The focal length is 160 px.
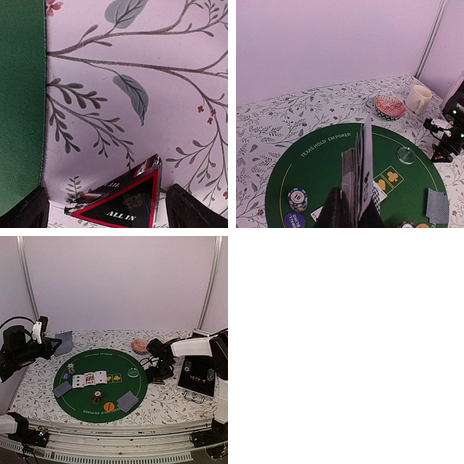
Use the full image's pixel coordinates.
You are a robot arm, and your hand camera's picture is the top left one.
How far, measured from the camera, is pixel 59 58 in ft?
0.233

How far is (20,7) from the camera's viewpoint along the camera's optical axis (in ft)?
0.198

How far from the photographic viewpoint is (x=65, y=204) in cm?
9.4

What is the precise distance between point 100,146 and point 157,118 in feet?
0.107

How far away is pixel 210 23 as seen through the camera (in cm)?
6.9

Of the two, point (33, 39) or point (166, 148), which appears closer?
point (33, 39)

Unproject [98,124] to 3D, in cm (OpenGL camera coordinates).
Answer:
(-0.8, -0.5, -8.0)

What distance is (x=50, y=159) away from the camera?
0.084 metres

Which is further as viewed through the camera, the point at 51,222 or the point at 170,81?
the point at 51,222

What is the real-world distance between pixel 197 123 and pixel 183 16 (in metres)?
0.059

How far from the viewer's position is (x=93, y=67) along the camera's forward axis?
0.073m

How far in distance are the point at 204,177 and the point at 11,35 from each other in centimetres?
14.6

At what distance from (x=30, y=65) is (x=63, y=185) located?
0.233ft

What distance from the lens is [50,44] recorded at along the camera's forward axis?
0.069m

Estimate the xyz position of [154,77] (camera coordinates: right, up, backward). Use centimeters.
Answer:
(2.0, 1.8, -7.6)

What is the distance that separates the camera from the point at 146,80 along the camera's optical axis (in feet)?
0.250

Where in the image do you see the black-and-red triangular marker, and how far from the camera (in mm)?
[128,202], 87 mm
